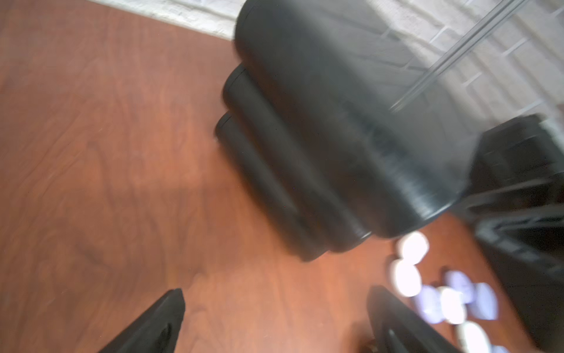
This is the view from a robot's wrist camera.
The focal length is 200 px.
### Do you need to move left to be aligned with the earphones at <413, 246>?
No

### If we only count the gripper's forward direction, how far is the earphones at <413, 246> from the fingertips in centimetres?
Roughly 18.4 centimeters

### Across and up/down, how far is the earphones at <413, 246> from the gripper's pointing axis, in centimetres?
22.6 centimeters to the right, then 15.1 centimeters down

